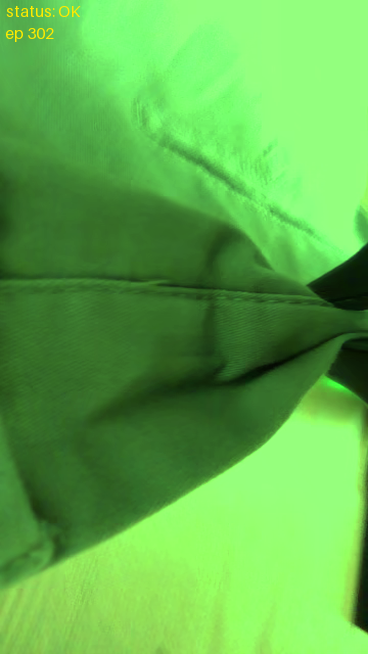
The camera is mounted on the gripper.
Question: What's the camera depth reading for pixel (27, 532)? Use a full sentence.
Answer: Pixel (27, 532) is at a depth of 0.101 m.

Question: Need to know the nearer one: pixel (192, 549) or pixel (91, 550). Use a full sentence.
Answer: The nearer to the camera, of pixel (192, 549) and pixel (91, 550), is pixel (91, 550).

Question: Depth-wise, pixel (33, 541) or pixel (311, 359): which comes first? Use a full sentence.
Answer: For pixel (33, 541) versus pixel (311, 359), closer to the camera is pixel (311, 359).

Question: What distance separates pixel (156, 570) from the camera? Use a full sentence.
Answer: The distance from the camera to pixel (156, 570) comes out to 0.138 m.

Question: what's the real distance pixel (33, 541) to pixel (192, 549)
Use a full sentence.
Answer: The direct distance between pixel (33, 541) and pixel (192, 549) works out to 0.079 m.

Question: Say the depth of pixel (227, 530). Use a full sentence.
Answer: In this image, the depth of pixel (227, 530) is roughly 0.168 m.

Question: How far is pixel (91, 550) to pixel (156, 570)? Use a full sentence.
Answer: Taking depth into account, pixel (91, 550) and pixel (156, 570) are 0.036 m apart.

